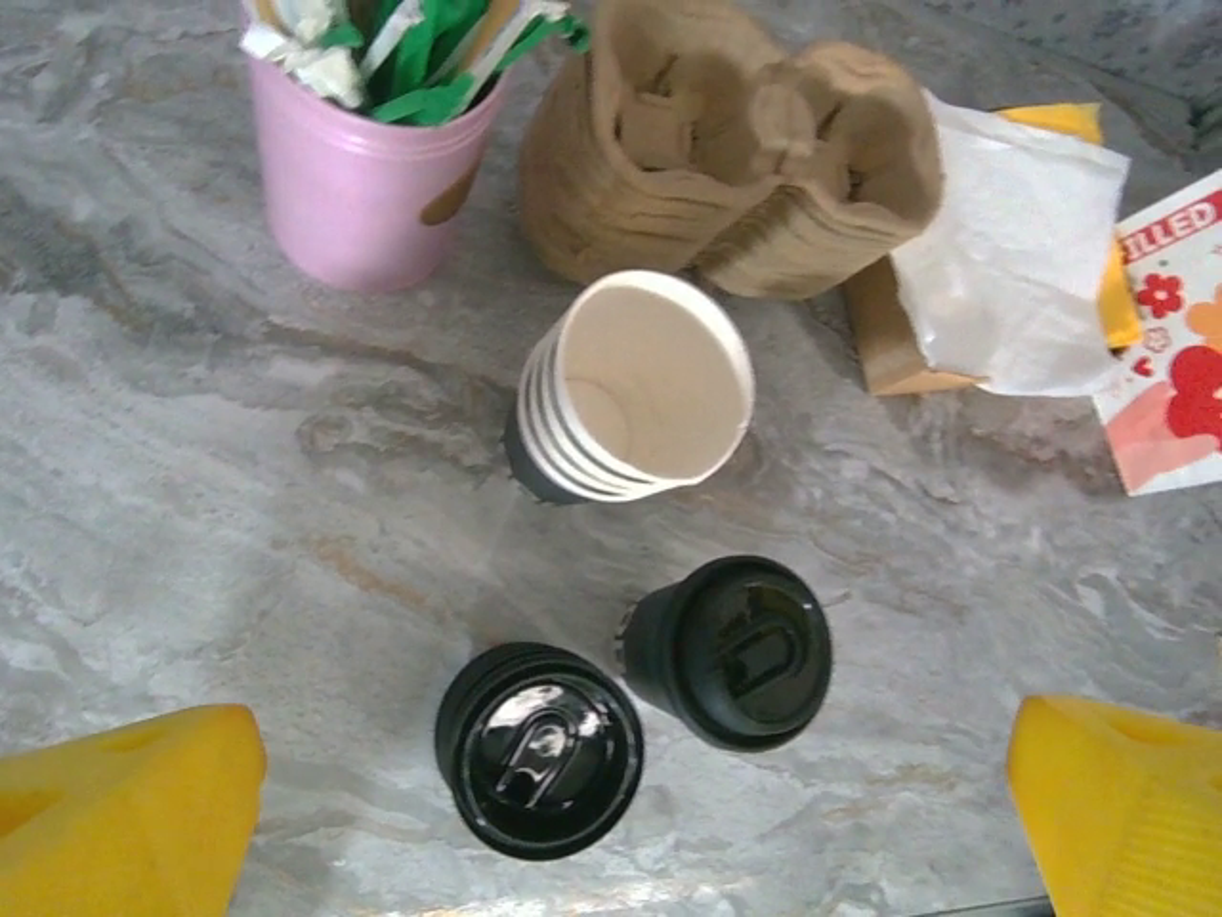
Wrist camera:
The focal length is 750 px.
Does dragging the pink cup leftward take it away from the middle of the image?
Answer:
Yes
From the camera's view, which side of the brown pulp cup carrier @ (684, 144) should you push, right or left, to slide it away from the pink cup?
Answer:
Left
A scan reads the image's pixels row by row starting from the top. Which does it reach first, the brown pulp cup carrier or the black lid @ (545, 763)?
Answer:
The brown pulp cup carrier
